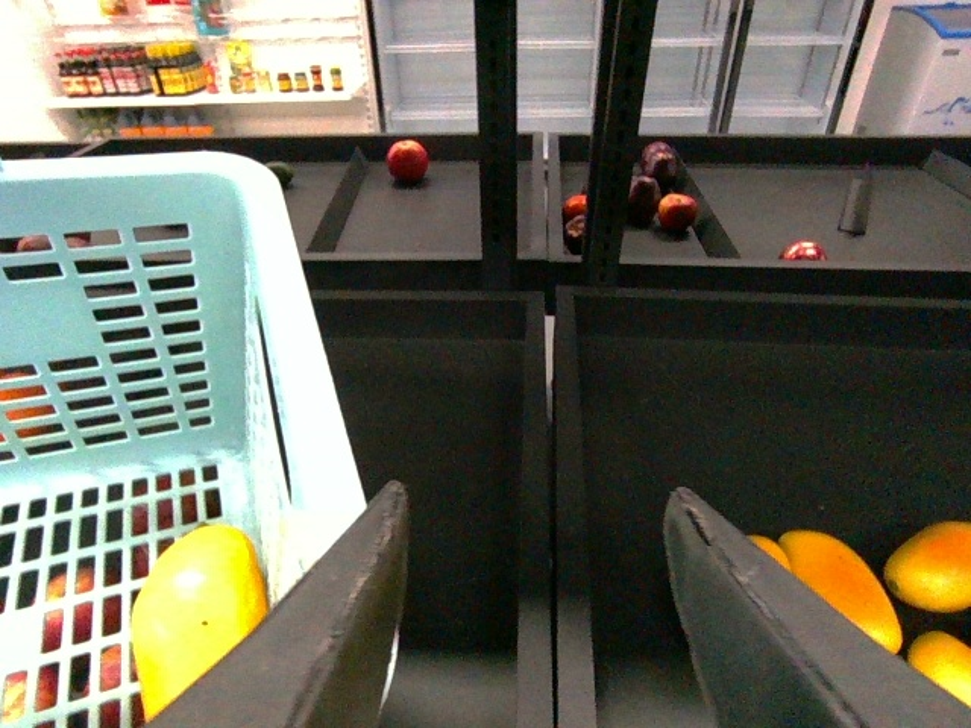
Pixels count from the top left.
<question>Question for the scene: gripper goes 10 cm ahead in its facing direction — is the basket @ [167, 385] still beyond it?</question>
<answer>Yep</answer>
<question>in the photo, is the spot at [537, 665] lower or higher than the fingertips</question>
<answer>Lower</answer>
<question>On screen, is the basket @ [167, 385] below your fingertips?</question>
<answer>Nope</answer>
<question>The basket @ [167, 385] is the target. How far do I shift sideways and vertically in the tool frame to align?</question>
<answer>Left 19.9 cm; down 11.8 cm</answer>
